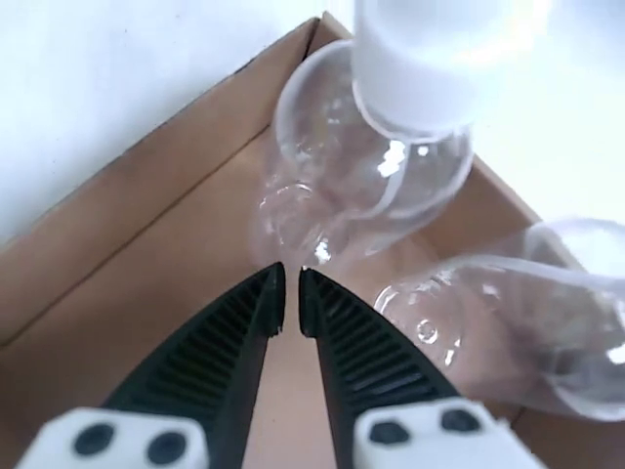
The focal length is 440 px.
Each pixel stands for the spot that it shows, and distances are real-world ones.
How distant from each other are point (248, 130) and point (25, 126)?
0.083 m

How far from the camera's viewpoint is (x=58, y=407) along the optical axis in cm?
14.5

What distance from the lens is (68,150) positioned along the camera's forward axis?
16.8cm

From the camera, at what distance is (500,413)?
17.7cm

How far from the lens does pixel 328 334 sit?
10.5cm

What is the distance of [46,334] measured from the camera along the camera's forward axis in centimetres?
15.0

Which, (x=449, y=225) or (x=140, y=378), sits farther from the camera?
(x=449, y=225)

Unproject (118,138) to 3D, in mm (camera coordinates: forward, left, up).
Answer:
(174, 79, 38)

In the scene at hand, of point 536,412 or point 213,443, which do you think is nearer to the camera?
point 213,443

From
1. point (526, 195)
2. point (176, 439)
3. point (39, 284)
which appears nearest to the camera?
point (176, 439)

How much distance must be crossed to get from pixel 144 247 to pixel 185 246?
0.015 m

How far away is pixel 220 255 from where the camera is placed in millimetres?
172

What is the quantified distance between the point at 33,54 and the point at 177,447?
175mm

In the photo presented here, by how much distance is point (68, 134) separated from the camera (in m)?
0.170

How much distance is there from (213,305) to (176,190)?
7.0 cm

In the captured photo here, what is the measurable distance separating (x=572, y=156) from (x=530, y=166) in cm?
2.6

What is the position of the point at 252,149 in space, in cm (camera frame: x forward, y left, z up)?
(18.7, 2.9, 3.6)

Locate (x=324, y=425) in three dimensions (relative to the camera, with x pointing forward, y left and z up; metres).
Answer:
(0.164, -0.002, -0.071)

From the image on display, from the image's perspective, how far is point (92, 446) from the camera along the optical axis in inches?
2.83

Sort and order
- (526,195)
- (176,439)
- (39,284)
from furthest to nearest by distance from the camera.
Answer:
(526,195) → (39,284) → (176,439)

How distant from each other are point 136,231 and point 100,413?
0.099 meters

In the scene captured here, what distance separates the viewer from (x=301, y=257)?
0.174 meters

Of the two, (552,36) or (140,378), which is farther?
(552,36)
